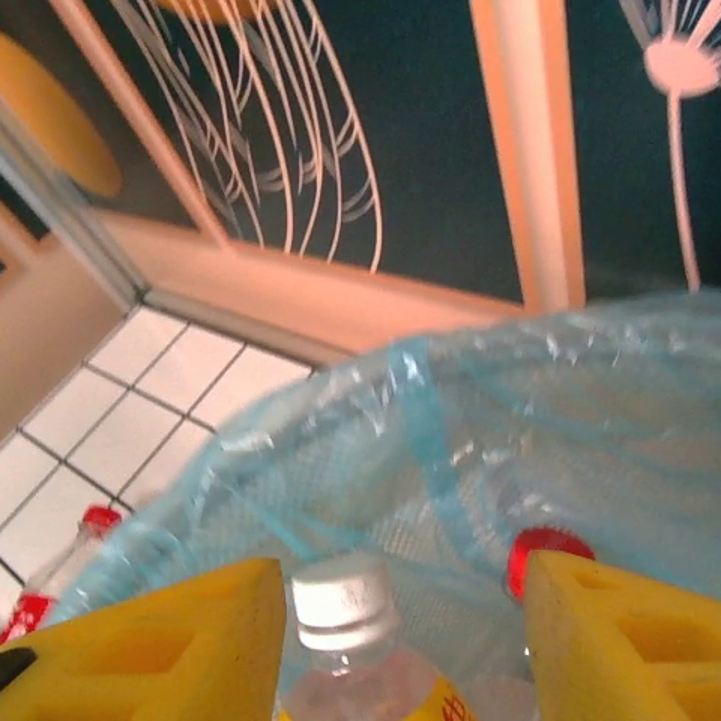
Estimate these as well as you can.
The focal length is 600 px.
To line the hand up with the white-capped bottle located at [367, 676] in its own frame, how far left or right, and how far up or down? Left by 0.009m, then down by 0.098m.
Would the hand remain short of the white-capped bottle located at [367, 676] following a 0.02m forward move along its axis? Yes.
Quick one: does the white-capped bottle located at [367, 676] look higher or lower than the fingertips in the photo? Lower.
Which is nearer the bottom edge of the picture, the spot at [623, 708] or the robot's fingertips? The spot at [623, 708].
